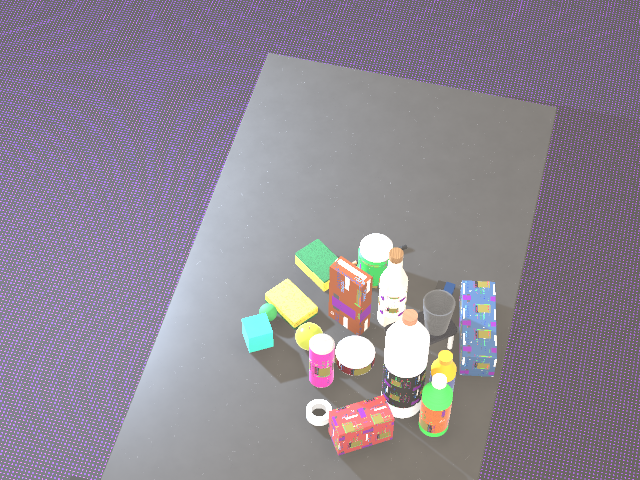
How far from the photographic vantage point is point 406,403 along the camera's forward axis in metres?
2.988

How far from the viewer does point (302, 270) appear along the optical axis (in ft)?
10.716

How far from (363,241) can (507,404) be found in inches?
32.93

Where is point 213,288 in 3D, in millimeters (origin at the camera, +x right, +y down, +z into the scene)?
(-237, 108, 3235)

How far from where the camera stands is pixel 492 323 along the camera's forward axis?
10.156ft

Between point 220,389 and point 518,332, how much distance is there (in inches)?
44.79

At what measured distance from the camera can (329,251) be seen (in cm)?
325.5

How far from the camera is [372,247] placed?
317.3 centimetres

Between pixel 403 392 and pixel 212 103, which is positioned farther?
pixel 212 103

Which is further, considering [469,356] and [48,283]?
[48,283]

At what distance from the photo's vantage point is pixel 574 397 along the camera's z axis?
380.2 cm

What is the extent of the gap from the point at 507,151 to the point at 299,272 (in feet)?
2.030

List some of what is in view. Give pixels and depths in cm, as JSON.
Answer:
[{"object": "sponge", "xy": [291, 303], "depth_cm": 318.0}]

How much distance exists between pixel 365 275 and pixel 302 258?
0.812ft

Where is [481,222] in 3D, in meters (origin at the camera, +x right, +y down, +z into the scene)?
(0.373, -0.040, 3.360)

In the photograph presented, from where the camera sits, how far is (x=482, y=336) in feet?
10.087

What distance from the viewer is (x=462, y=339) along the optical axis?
307.0 cm

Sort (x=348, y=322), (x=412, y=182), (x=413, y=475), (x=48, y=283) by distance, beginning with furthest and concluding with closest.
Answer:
(x=48, y=283) > (x=412, y=182) > (x=348, y=322) > (x=413, y=475)
